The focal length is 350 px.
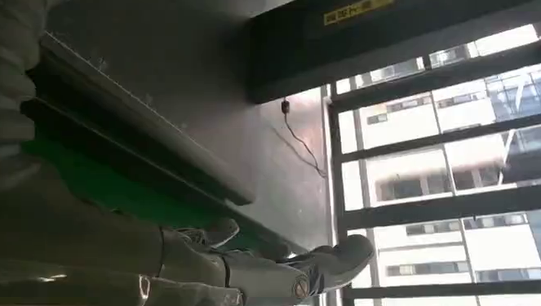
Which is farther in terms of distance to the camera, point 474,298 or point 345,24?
point 474,298

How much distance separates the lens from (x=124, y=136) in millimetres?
312

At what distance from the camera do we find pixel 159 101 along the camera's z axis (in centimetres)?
32.6

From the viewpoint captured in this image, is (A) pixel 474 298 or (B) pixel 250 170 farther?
(A) pixel 474 298

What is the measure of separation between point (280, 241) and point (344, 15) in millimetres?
358

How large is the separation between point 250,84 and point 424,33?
0.785 feet

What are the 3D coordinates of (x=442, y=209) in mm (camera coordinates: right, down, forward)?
(1355, 443, 2741)

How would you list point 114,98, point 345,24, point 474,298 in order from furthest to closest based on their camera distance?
point 474,298, point 345,24, point 114,98

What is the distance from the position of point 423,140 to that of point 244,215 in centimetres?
295.9

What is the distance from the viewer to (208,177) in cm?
39.0

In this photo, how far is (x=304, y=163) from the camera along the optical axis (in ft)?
2.420

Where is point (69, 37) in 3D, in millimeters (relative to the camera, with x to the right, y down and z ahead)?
(-138, -79, 244)

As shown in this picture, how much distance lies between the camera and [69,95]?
0.259 metres

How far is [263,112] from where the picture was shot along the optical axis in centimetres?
55.8

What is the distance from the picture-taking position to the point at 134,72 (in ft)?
0.982

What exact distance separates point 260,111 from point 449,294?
102.90 inches

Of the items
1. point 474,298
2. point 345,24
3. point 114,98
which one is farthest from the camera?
point 474,298

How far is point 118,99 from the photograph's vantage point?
28.2 centimetres

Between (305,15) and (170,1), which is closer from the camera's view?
(170,1)

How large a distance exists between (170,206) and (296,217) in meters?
0.286

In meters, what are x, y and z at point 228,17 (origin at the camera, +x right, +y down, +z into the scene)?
(-0.058, -0.186, 0.487)

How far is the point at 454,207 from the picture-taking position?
2.702 meters

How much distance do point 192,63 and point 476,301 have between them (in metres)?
2.790
